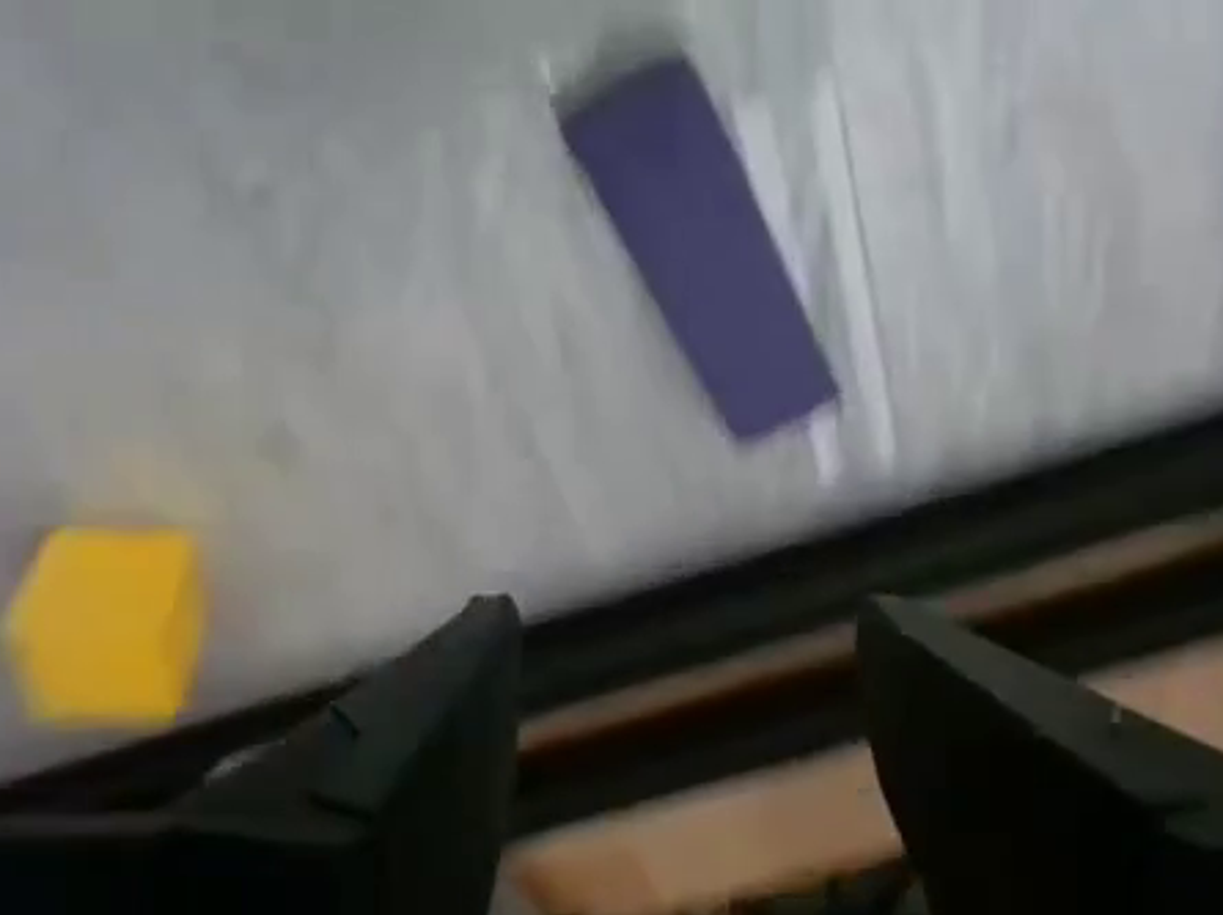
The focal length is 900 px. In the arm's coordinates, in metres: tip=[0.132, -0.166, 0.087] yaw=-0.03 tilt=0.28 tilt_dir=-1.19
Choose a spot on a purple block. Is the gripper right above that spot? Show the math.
Purple block: at (702, 248)
Going straight down, the gripper lands at: (585, 312)
Error right in the image ≈ 0.020 m
Error up in the image ≈ 0.019 m
Image right, in the arm's axes = (cos(yaw), sin(yaw)) = (cos(-0.03), sin(-0.03)) = (1.000, -0.030)
Image up, in the arm's axes = (-sin(yaw), cos(yaw)) = (0.030, 1.000)
Move = error right × image right + error up × image up = 0.020 × (1.000, -0.030) + 0.019 × (0.030, 1.000) = (0.021, 0.018) m
New position = tip + move = (0.132, -0.166) + (0.021, 0.018) = (0.153, -0.148) m
Length of the move = √(0.021² + 0.018²) = 0.028 m
Lined up (within 0.02 m)? 0.028 ≥ 0.02, so no
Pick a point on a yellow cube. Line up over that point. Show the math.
Yellow cube: at (108, 627)
Going straight down, the gripper lands at: (585, 312)
Error right in the image ≈ -0.102 m
Error up in the image ≈ -0.050 m
Image right, in the arm's axes = (cos(yaw), sin(yaw)) = (cos(-0.03), sin(-0.03)) = (1.000, -0.030)
Image up, in the arm's axes = (-sin(yaw), cos(yaw)) = (0.030, 1.000)
Move = error right × image right + error up × image up = -0.102 × (1.000, -0.030) + (-0.050) × (0.030, 1.000) = (-0.103, -0.047) m
New position = tip + move = (0.132, -0.166) + (-0.103, -0.047) = (0.029, -0.213) m
Length of the move = √((-0.103)² + (-0.047)²) = 0.113 m
Lined up already (within 0.02 m)? 0.113 ≥ 0.02, so no
